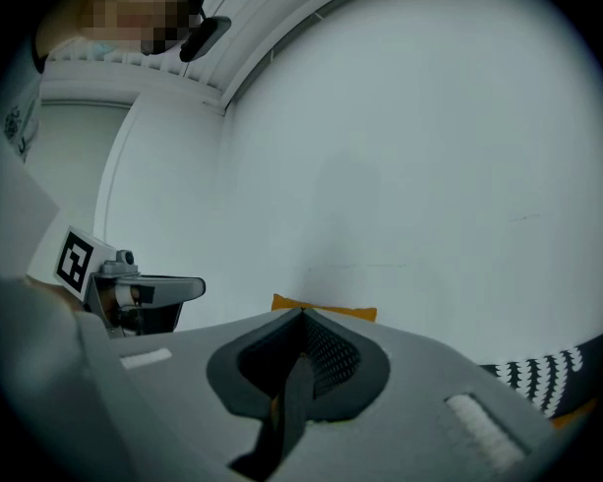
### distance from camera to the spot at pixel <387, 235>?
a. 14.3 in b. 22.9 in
a

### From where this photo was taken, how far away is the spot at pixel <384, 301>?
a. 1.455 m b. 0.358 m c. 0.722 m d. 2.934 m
b

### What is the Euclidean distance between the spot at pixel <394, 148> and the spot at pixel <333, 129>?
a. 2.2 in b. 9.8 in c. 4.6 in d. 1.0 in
b

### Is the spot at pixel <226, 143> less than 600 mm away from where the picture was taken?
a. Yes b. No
b

